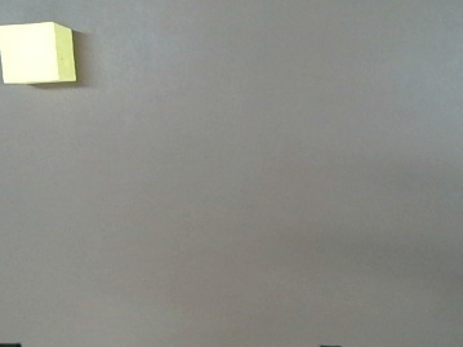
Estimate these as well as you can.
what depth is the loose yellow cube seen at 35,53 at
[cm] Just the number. 52.5
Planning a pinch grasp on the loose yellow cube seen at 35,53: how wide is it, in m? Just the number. 0.080
